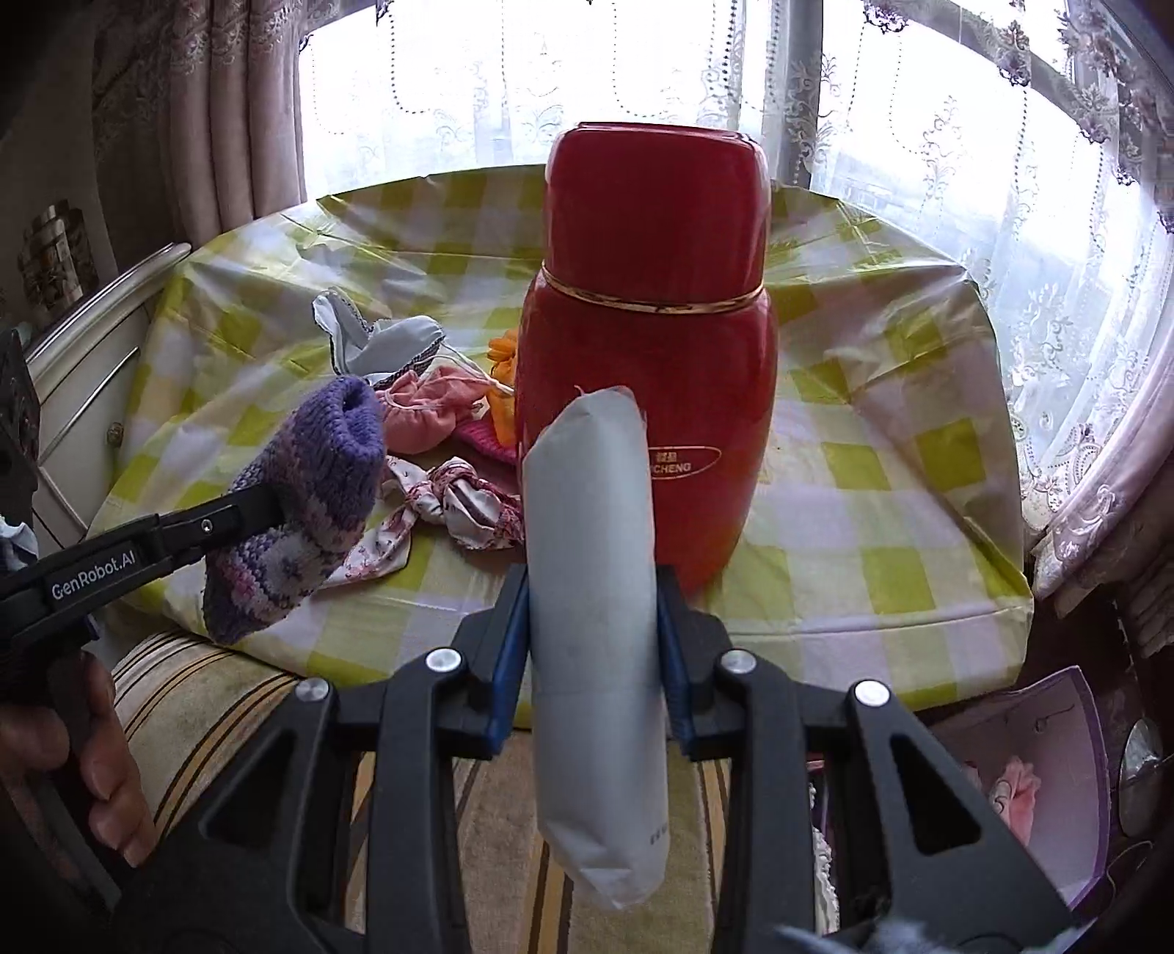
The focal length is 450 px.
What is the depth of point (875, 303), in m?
0.369
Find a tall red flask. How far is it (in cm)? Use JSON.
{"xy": [646, 331], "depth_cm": 15.1}
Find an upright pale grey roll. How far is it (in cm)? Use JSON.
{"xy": [588, 514], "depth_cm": 10.6}
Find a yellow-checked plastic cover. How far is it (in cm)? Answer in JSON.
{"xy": [881, 470], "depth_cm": 32.7}
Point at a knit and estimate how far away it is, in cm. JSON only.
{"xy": [323, 470], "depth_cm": 13.2}
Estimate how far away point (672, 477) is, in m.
0.177
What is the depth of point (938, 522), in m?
0.282
